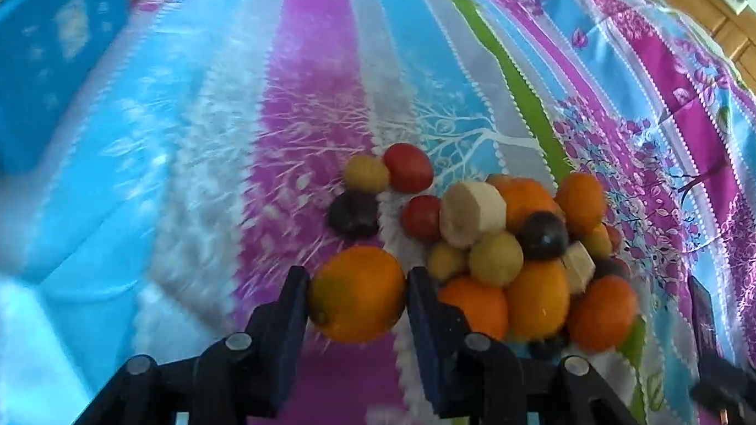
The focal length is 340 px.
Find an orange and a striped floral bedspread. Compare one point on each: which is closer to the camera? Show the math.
Orange: pixel (357, 293), depth ~ 10.1 cm
Striped floral bedspread: pixel (216, 126), depth ~ 16.2 cm
Compare the depths: 10.1 < 16.2
Closer to the camera: orange
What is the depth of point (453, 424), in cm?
11.8
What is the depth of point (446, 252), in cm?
14.9
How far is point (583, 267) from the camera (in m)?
0.131
